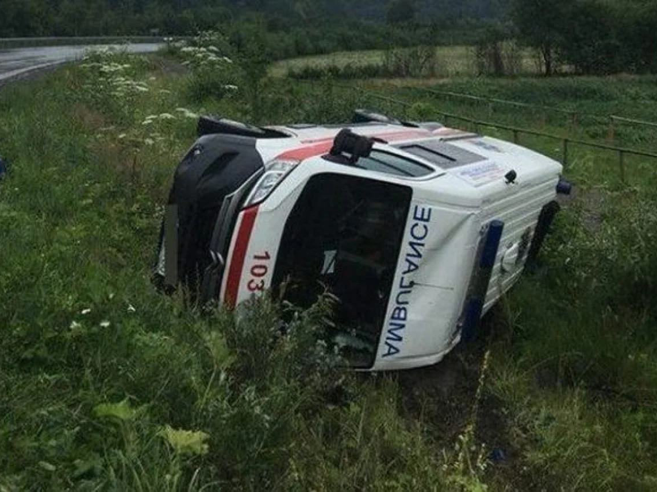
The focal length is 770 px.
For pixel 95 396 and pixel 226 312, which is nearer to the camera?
pixel 95 396

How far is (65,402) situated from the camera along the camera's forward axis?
10.7 ft

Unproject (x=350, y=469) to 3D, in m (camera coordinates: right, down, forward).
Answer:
(0.11, 1.07, 3.67)

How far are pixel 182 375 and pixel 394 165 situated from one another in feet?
7.64

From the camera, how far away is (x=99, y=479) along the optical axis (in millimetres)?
2765

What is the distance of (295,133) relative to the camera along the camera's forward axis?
19.7ft

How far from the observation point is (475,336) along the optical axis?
19.3 feet

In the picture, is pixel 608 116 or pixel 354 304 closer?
pixel 354 304

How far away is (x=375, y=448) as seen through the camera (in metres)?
3.98

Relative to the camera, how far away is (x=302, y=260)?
16.7 ft

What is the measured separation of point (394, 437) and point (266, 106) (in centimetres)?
974

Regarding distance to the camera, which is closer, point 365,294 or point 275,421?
point 275,421

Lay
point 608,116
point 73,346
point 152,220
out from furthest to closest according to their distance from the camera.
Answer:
1. point 608,116
2. point 152,220
3. point 73,346

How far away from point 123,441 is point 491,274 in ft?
10.5

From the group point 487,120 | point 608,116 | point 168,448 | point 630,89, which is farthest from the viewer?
point 630,89

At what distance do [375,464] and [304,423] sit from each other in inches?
17.8

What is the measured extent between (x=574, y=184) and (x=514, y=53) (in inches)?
1854

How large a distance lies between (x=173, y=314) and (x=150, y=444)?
1.59 metres

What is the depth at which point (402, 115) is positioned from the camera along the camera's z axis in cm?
1509

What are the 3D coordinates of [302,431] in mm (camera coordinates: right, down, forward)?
(-134, 940, 3898)

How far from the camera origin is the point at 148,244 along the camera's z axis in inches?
278

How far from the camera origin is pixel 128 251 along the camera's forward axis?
266 inches

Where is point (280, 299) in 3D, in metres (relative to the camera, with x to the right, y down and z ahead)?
(-0.29, 0.32, 4.60)
